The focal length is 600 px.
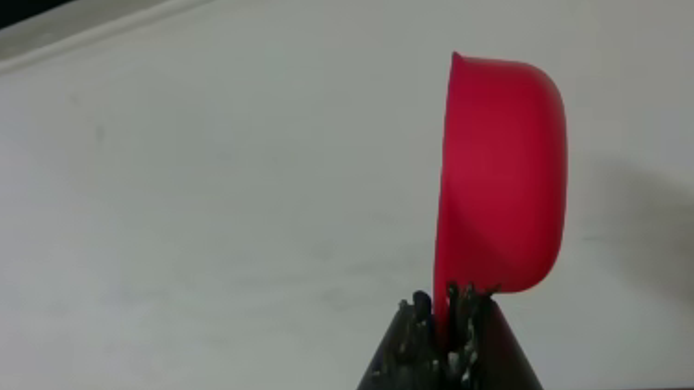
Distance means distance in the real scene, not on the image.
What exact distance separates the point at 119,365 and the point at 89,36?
1.158 feet

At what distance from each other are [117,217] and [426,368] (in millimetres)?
475

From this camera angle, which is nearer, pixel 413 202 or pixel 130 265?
pixel 413 202

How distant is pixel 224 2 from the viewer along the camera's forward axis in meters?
0.37

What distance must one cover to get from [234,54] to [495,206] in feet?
1.03

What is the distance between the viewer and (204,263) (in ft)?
1.68

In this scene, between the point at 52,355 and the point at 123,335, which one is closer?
the point at 123,335

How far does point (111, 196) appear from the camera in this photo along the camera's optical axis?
1.650 ft

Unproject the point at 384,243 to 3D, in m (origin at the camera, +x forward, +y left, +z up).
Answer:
(0.431, -0.028, -0.033)

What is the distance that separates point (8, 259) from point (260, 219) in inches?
11.10

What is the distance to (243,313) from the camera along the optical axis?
0.53 m

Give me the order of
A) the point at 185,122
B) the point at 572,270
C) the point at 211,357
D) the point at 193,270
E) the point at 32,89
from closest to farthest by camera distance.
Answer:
the point at 572,270 → the point at 185,122 → the point at 32,89 → the point at 193,270 → the point at 211,357

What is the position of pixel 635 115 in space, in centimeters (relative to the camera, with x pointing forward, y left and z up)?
(31.1, -16.0, 4.4)

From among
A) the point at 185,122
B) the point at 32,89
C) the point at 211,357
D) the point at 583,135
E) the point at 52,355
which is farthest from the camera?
the point at 52,355

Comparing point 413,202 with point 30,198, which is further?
point 30,198

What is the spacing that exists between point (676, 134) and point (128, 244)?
1.402 ft

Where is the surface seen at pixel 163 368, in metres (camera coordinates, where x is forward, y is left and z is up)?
(0.619, 0.170, -0.164)

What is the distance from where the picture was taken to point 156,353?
1.997 ft

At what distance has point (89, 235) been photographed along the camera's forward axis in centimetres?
54.0

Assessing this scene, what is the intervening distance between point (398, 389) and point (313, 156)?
34.0cm

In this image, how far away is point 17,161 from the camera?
518 millimetres

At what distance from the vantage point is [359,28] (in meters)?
0.34

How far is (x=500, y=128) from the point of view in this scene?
10.4 cm
